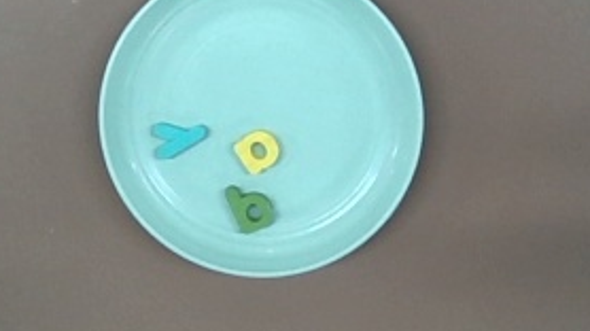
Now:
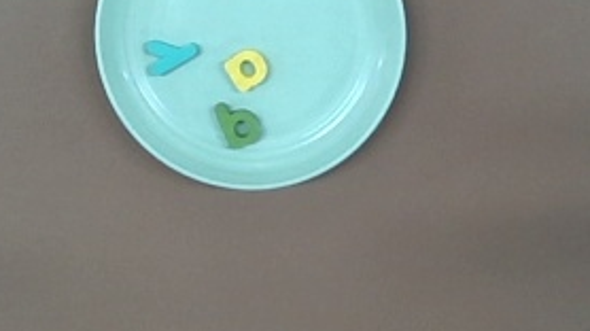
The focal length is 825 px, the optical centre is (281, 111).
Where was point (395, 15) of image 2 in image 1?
[411, 90]
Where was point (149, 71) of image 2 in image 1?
[156, 154]
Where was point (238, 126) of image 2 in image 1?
[250, 209]
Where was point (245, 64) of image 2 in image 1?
[255, 146]
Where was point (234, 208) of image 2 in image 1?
[248, 294]
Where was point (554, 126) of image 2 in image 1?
[584, 202]
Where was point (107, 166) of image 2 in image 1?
[115, 252]
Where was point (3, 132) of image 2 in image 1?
[7, 219]
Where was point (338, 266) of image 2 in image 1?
out of view
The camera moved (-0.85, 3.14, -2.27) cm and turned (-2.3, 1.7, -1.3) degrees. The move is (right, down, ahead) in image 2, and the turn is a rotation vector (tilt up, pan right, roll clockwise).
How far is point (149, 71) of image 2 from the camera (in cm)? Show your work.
Same point in image 1: (156, 154)
Lens distortion: small
Without the rotation = (156, 154) rotated by (2.3, -1.7, 1.3) degrees = (130, 118)
Shift in y = 118 − 71 = 47 px
Pixels from centre = 118 − 111 = 7 px
Depth = (focal length × move down − pixels from centre × move ahead) ÷ shift = (825 × 3.14 − 7 × (-2.27)) ÷ 47 = (2590.5 − (-15.89)) ÷ 47 = 2606.39 ÷ 47 = 55.5 cm
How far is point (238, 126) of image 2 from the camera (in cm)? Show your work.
Same point in image 1: (250, 209)
Lens distortion: small
Without the rotation = (250, 209) rotated by (2.3, -1.7, 1.3) degrees = (224, 175)
Shift in y = 175 − 126 = 49 px
Pixels from centre = 175 − 111 = 64 px
Depth = (focal length × move down − pixels from centre × move ahead) ÷ shift = (825 × 3.14 − 64 × (-2.27)) ÷ 49 = (2590.5 − (-145.28)) ÷ 49 = 2735.78 ÷ 49 = 55.8 cm
